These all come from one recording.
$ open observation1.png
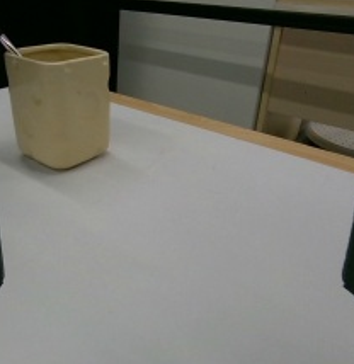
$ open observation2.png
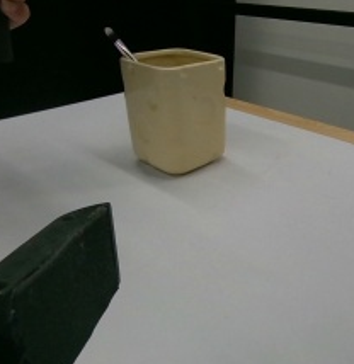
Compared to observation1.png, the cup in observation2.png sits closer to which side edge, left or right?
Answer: right
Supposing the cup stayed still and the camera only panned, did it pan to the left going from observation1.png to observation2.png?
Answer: yes
